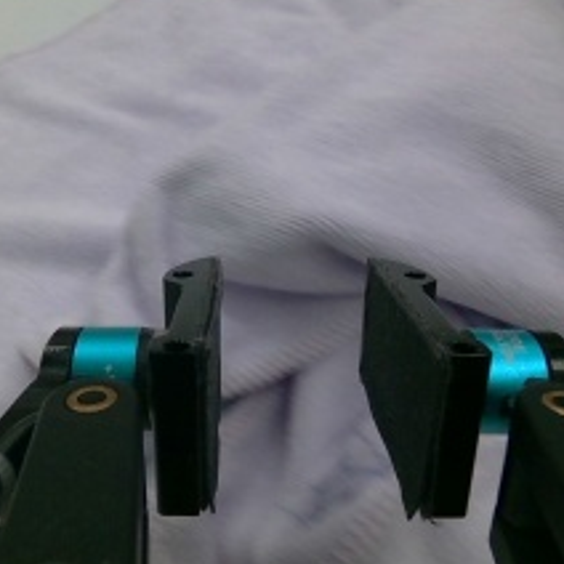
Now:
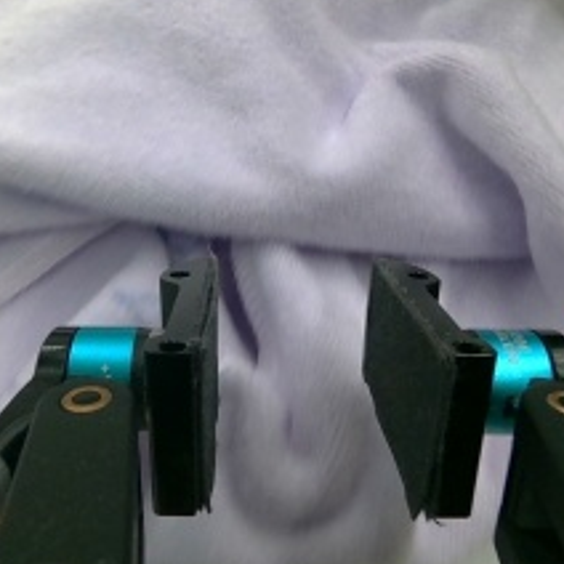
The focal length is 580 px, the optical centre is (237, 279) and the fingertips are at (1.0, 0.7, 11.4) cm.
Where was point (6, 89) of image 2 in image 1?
[348, 170]
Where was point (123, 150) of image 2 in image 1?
[452, 239]
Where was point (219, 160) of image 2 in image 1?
[535, 261]
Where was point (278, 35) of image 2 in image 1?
out of view
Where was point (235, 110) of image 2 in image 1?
[549, 211]
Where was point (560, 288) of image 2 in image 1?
out of view
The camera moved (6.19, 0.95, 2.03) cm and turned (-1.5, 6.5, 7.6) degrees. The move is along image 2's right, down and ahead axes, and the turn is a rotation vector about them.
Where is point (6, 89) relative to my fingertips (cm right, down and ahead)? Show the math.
Same point in image 1: (348, 170)
Lens distortion: small
Without the rotation = (348, 170) rotated by (1.5, -6.5, -7.6) degrees = (265, 147)
Shift in x = 265 − 6 = 259 px
Pixels from centre = 265 − 237 = 28 px
Depth = (focal length × move right − pixels from centre × move ahead) / shift = (580 × 6.19 − 28 × 2.03) / 259 = (3590.2 − 56.84) / 259 = 3533.36 / 259 = 13.6 cm
Right of the camera = (x − centre x) × depth / focal length = (6 − 237) × 13.6 / 580 = -5.4 cm
Down from the camera = (y − centre y) × depth / focal length = (89 − 279) × 13.6 / 580 = -4.5 cm
Offset = (right, down, depth) − fingertips = (-5.4, -4.5, 13.6) − (1.0, 0.7, 11.4) = (-6.4, -5.2, 2.2) cm
Would closing now pinch that exact spot? no
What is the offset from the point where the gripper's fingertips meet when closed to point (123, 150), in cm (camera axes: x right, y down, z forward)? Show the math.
Same point in image 1: (452, 239)
Lens distortion: small
Without the rotation = (452, 239) rotated by (1.5, -6.5, -7.6) degrees = (373, 202)
Shift in x = 373 − 123 = 250 px
Pixels from centre = 373 − 237 = 136 px
Depth = (focal length × move right − pixels from centre × move ahead) / shift = (580 × 6.19 − 136 × 2.03) / 250 = (3590.2 − 276.08) / 250 = 3314.12 / 250 = 13.3 cm
Right of the camera = (x − centre x) × depth / focal length = (123 − 237) × 13.3 / 580 = -2.6 cm
Down from the camera = (y − centre y) × depth / focal length = (150 − 279) × 13.3 / 580 = -3.0 cm
Offset = (right, down, depth) − fingertips = (-2.6, -3.0, 13.3) − (1.0, 0.7, 11.4) = (-3.6, -3.7, 1.9) cm
Would closing now pinch that exact spot? no
